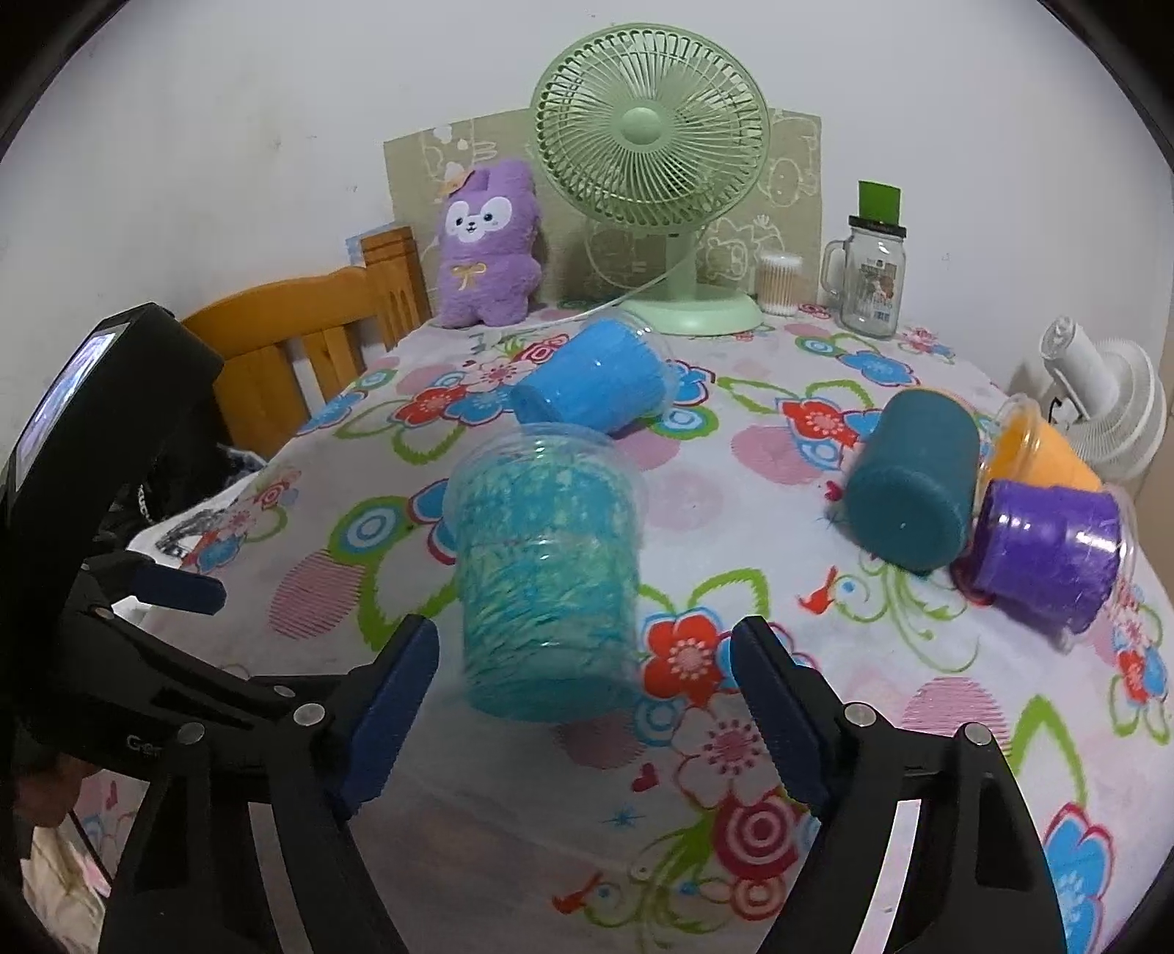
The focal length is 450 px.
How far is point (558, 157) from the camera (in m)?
0.326
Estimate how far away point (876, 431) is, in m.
0.196
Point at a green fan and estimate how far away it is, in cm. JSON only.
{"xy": [652, 161], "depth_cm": 29.9}
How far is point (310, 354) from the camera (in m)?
0.627
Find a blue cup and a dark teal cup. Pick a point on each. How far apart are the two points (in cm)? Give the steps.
Blue cup: at (594, 382), depth ≈ 23.9 cm
Dark teal cup: at (910, 483), depth ≈ 15.1 cm
Gap in the image plane ≈ 14.1 cm
Depth gap = 23.9 - 15.1 = 8.8 cm
Distance = √(gap in the image plane² + depth gap²) = √(14.1² + 8.8²) = 16.6 cm
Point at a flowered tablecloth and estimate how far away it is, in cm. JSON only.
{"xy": [734, 734], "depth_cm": 13.2}
